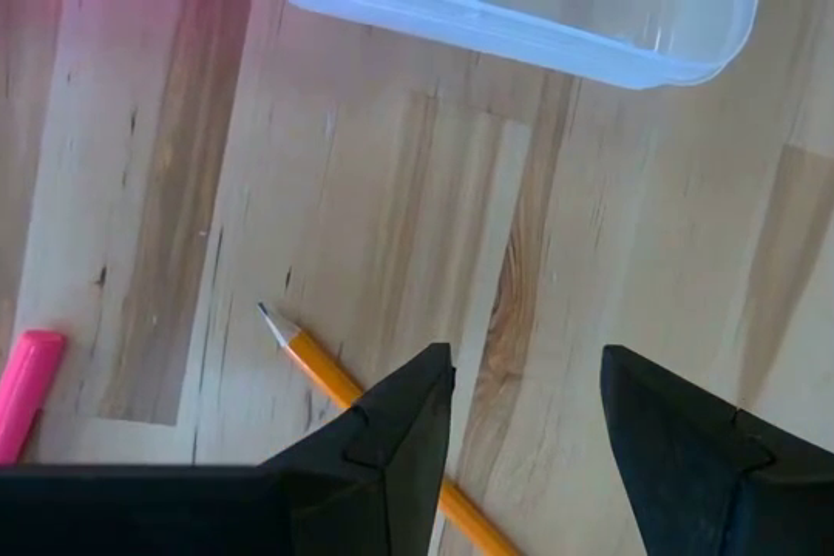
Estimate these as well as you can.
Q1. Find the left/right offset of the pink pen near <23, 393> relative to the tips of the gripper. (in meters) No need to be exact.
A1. About 0.14 meters to the left.

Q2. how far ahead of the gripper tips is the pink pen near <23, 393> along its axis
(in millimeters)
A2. Approximately 19 millimeters.

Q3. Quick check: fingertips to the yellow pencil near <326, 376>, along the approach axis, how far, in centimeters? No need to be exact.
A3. 4 centimeters along the approach axis.

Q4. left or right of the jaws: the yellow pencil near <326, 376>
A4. Left.

